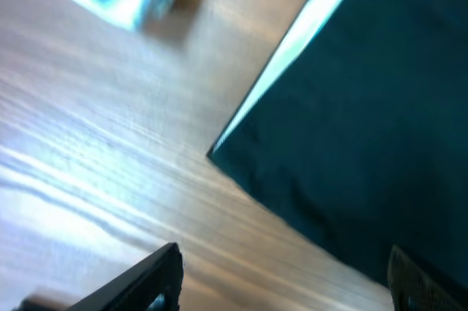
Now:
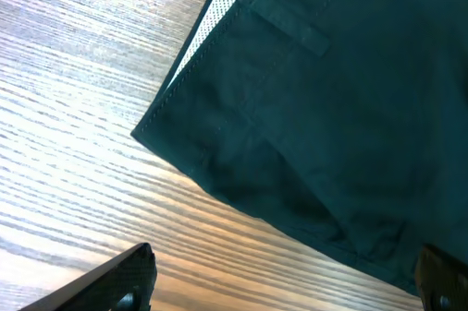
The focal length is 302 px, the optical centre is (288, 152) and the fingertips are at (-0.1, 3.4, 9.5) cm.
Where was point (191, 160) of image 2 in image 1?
[239, 174]
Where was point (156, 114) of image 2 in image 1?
[221, 144]
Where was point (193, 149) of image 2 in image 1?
[241, 165]
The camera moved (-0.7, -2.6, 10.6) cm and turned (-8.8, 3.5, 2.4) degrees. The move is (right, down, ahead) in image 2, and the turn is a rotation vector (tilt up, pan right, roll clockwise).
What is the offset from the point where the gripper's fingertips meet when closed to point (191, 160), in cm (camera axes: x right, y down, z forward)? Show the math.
Match in image 1: (239, 174)
Lens distortion: small
Corrected for the turn = (239, 174) rotated by (8.8, -3.5, -2.4) degrees = (220, 130)
Disparity in y = 130 - 160 = -30 px
Pixels from centre = 130 - 152 = -22 px
Depth = (focal length * move down - pixels from centre * move ahead) / disparity = (302 * (-2.6) - (-22) * 10.6) / (-30) = (-785.2 - (-233.2)) / (-30) = -552 / (-30) = 18.4 cm
Right of the camera = (x - centre x) * depth / focal length = (191 - 288) * 18.4 / 302 = -5.9 cm
Down from the camera = (y - centre y) * depth / focal length = (160 - 152) * 18.4 / 302 = 0.5 cm
From the fingertips = (right, down, depth) - fingertips = (-5.9, 0.5, 18.4) - (-0.1, 3.4, 9.5) = (-5.8, -2.9, 8.9) cm
Between the fingers? no
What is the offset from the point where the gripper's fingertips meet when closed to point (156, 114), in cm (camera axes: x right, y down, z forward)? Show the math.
Match in image 1: (221, 144)
Lens distortion: small
Corrected for the turn = (221, 144) rotated by (8.8, -3.5, -2.4) degrees = (199, 100)
Disparity in x = 199 - 156 = 43 px
Pixels from centre = 199 - 288 = -89 px
Depth = (focal length * move right - pixels from centre * move ahead) / disparity = (302 * (-0.7) - (-89) * 10.6) / 43 = (-211.4 - (-943.4)) / 43 = 732 / 43 = 17.0 cm
Right of the camera = (x - centre x) * depth / focal length = (156 - 288) * 17.0 / 302 = -7.4 cm
Down from the camera = (y - centre y) * depth / focal length = (114 - 152) * 17.0 / 302 = -2.1 cm
From the fingertips = (right, down, depth) - fingertips = (-7.4, -2.1, 17.0) - (-0.1, 3.4, 9.5) = (-7.3, -5.5, 7.5) cm
Between the fingers? no
